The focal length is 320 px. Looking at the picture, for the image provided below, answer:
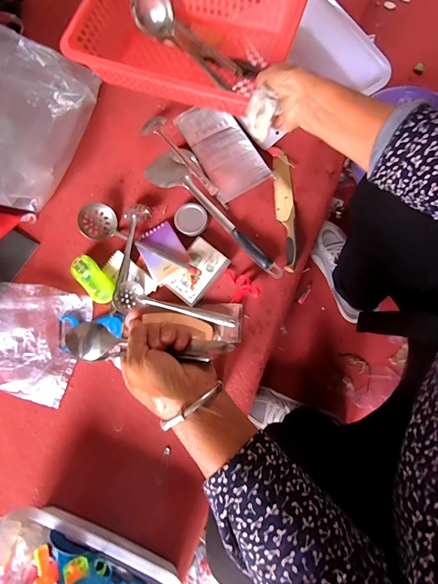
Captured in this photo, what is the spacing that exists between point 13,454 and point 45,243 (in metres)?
0.367

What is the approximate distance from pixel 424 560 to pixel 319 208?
1.805ft

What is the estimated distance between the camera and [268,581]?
9.82 inches

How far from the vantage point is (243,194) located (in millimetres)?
618

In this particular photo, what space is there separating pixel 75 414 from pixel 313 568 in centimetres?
45.1

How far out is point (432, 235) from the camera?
343 mm

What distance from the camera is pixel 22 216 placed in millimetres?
633

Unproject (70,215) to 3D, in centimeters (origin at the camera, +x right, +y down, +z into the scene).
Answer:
(-29.1, -15.3, 63.6)

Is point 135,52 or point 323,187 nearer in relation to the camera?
point 135,52

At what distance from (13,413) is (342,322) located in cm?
67.1

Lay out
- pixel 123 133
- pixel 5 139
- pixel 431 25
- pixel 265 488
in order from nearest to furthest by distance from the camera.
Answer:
pixel 265 488
pixel 5 139
pixel 123 133
pixel 431 25

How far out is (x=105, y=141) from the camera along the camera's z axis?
2.194ft

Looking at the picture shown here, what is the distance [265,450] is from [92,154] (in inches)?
25.58

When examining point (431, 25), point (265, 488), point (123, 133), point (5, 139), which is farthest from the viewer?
point (431, 25)

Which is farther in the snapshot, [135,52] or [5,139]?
[5,139]

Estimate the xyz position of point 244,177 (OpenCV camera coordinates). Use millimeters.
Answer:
(52, -225, 608)

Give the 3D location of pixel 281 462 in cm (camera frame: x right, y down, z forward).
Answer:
(5.3, 14.2, 27.8)

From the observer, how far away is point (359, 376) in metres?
0.714

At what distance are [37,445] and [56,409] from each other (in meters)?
0.062

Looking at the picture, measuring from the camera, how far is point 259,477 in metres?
0.261

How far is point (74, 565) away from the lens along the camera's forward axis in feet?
1.537

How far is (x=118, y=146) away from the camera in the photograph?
0.662m
